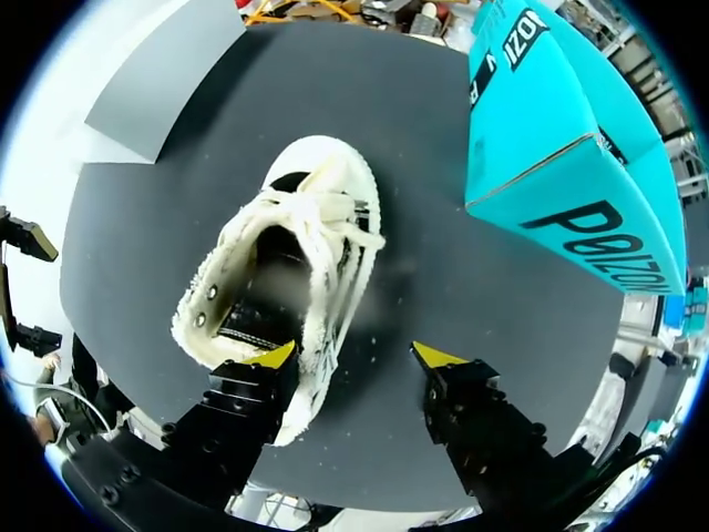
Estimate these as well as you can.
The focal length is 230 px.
deeper object, point (320, 228) vs point (481, 356):
Point (481, 356)
real distance the shoe at (277, 276) to point (270, 92):
23.0 centimeters
depth of the shoe at (277, 276):
13.0 centimeters
nearer item, point (520, 95) vs point (331, 130):
Point (520, 95)
point (270, 92) behind point (299, 242) (depth):
8.4 centimeters
